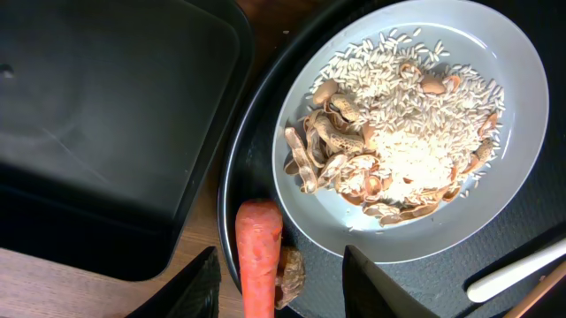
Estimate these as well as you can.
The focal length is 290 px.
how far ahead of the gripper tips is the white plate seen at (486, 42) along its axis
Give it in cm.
12.5 cm
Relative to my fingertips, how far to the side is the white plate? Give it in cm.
right 13.0 cm
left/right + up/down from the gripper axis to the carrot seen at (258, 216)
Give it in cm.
left 1.6 cm; down 4.8 cm
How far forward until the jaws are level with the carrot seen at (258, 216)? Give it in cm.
8.6 cm
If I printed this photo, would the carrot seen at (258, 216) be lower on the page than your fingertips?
no
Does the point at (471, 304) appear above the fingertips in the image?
no
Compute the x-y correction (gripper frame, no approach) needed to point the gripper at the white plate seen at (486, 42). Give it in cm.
right 13.0 cm; up 5.9 cm
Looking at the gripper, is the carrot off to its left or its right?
left
